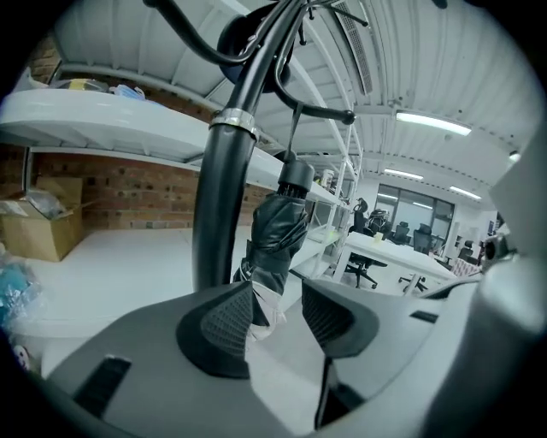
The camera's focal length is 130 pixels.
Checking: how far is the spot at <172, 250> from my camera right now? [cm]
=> I'd estimate 47.8 centimetres.
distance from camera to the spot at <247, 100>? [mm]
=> About 103 millimetres.
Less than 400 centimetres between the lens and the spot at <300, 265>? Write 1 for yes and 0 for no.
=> 1
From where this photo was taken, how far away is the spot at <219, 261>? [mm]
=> About 123 millimetres from the camera.
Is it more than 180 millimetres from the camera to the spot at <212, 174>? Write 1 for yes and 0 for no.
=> 0
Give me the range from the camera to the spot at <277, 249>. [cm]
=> About 13.6 centimetres from the camera.
